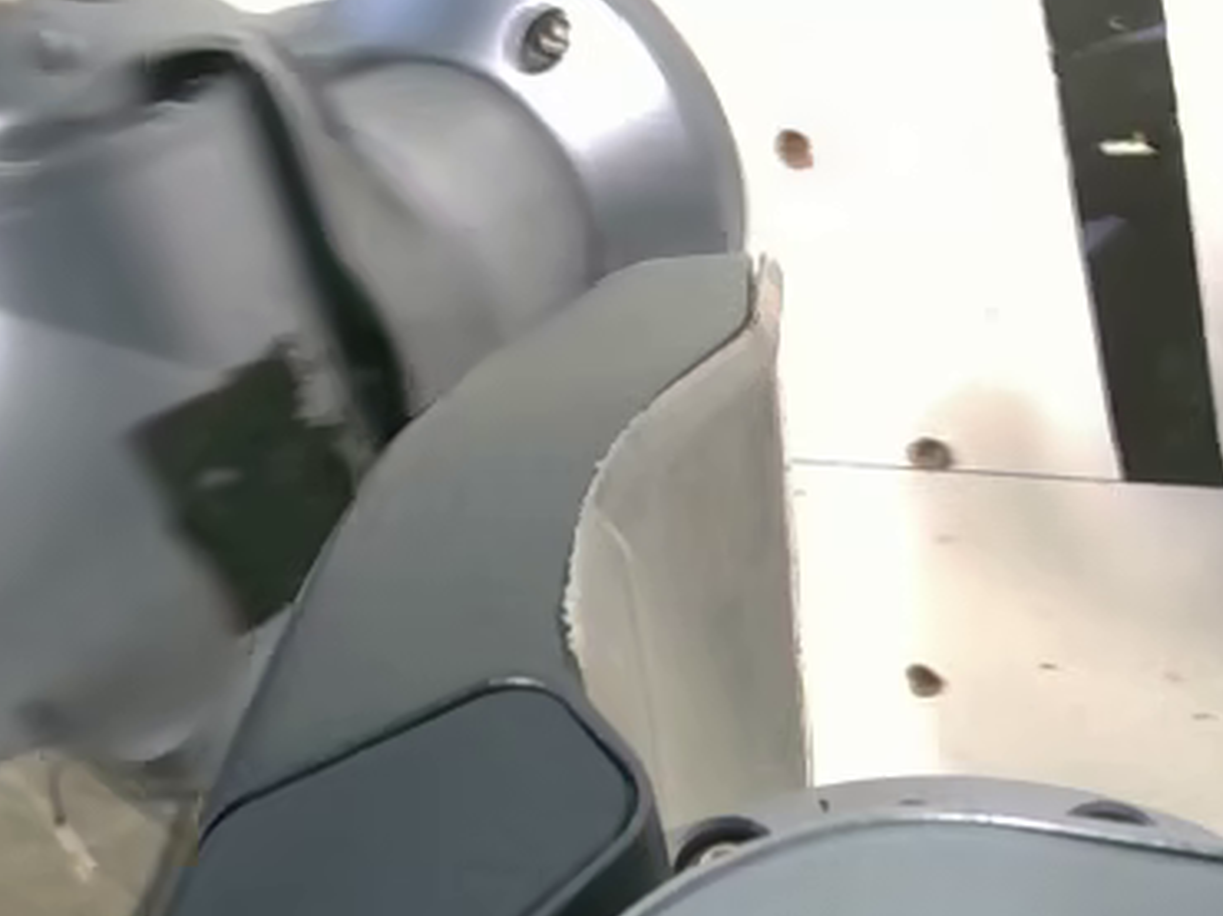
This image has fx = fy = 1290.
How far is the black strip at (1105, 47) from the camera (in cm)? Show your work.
True size: about 1.8 cm
Edge pixels: (1053, 56), (1164, 39)
Size in the image = sqrt((1164 - 1053)^2 + (56 - 39)^2) = 112 px
Distance from the camera = focal length * true size / size in the image = 1290 * 1.8 / 112 = 20.7 cm
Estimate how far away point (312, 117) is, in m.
0.192
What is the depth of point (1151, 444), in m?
0.245
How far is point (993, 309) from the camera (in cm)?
24.6
